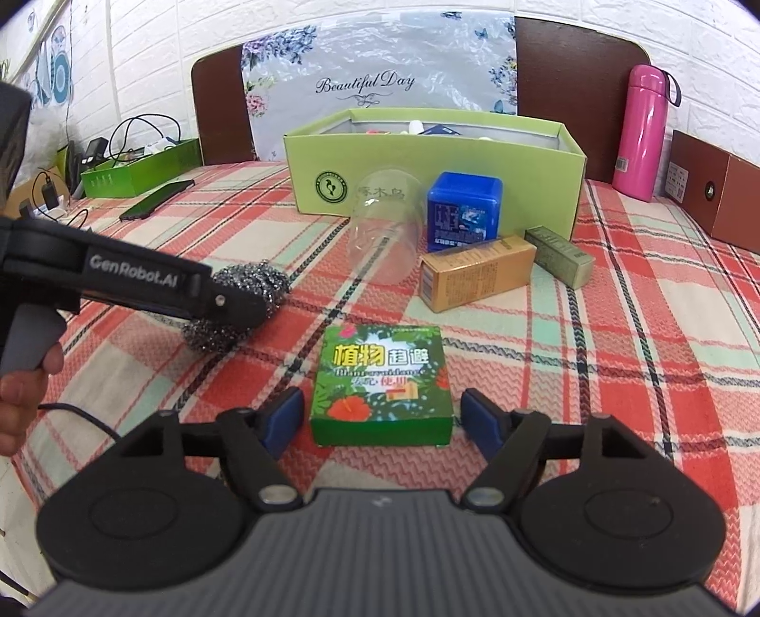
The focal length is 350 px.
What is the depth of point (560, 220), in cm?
27.1
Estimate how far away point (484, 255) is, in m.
0.22
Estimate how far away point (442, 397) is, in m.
0.13
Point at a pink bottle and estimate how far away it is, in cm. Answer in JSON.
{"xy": [645, 121], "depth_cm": 31.9}
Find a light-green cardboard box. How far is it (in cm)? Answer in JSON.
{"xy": [539, 163], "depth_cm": 24.8}
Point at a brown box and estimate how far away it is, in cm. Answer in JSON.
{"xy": [455, 277], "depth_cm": 21.2}
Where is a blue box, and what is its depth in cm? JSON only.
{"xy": [463, 202], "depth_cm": 24.3}
